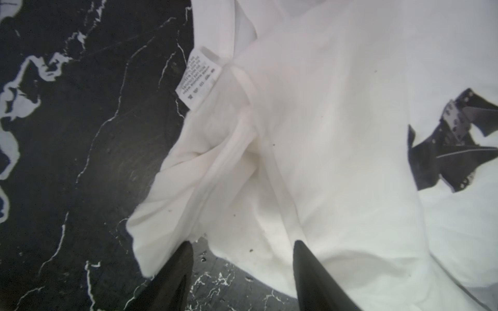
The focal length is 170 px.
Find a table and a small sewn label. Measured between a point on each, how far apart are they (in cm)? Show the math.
Table: at (81, 161), depth ~ 12.6 cm
Small sewn label: at (197, 78), depth ~ 11.4 cm
Offset in the image plane ~ 10.2 cm
Depth offset = 12.6 - 11.4 = 1.2 cm
Distance = sqrt(offset in the image plane**2 + depth offset**2) = sqrt(10.2**2 + 1.2**2) = 10.3 cm
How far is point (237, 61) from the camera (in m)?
0.12
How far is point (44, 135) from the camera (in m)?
0.12
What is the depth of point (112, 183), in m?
0.13
